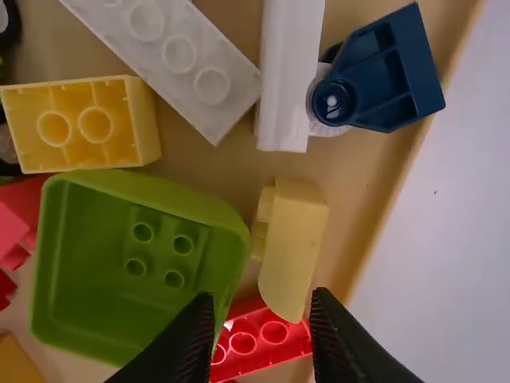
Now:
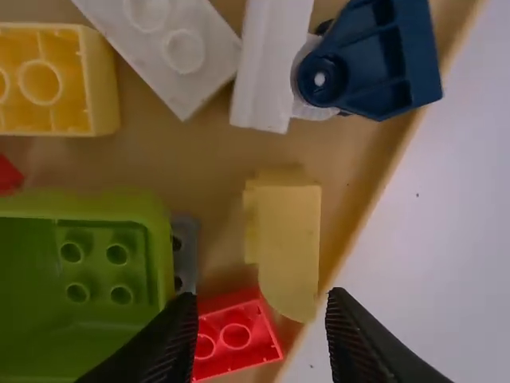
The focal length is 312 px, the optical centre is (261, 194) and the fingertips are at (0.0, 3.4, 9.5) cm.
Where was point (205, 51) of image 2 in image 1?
[229, 83]
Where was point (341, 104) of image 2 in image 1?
[352, 121]
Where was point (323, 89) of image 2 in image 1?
[335, 110]
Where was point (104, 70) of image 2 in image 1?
[147, 111]
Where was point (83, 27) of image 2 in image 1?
[128, 77]
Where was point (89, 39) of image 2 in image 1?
[134, 86]
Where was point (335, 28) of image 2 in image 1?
[342, 56]
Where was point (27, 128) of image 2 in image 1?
[87, 164]
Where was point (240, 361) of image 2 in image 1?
[280, 355]
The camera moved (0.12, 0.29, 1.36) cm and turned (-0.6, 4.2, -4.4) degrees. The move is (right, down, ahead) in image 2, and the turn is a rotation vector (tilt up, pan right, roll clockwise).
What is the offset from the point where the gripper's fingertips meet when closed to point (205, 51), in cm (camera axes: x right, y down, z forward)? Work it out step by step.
In image 1: (229, 83)
Lens distortion: small
Without the rotation = (229, 83) rotated by (0.6, -4.2, 4.4) degrees = (214, 75)
Shift in y = 75 − 51 = 24 px
Pixels from centre = 75 − 194 = -119 px
Depth = (focal length × move down − pixels from centre × move ahead) ÷ shift = (312 × 0.29 − (-119) × 1.36) ÷ 24 = (90.48 − (-161.84)) ÷ 24 = 252.32 ÷ 24 = 10.5 cm
Right of the camera = (x − centre x) × depth ÷ focal length = (205 − 261) × 10.5 ÷ 312 = -1.9 cm
Down from the camera = (y − centre y) × depth ÷ focal length = (51 − 194) × 10.5 ÷ 312 = -4.8 cm
From the fingertips = (right, down, depth) − fingertips = (-1.9, -4.8, 10.5) − (0.0, 3.4, 9.5) = (-1.9, -8.2, 1.0) cm
Between the fingers? no
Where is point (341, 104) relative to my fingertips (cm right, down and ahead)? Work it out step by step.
In image 1: (352, 121)
Lens distortion: small
Without the rotation = (352, 121) rotated by (0.6, -4.2, 4.4) degrees = (333, 125)
Shift in y = 125 − 104 = 21 px
Pixels from centre = 125 − 194 = -69 px
Depth = (focal length × move down − pixels from centre × move ahead) ÷ shift = (312 × 0.29 − (-69) × 1.36) ÷ 21 = (90.48 − (-93.84)) ÷ 21 = 184.32 ÷ 21 = 8.8 cm
Right of the camera = (x − centre x) × depth ÷ focal length = (341 − 261) × 8.8 ÷ 312 = 2.3 cm
Down from the camera = (y − centre y) × depth ÷ focal length = (104 − 194) × 8.8 ÷ 312 = -2.5 cm
From the fingertips = (right, down, depth) − fingertips = (2.3, -2.5, 8.8) − (0.0, 3.4, 9.5) = (2.3, -5.9, -0.7) cm
Between the fingers? no
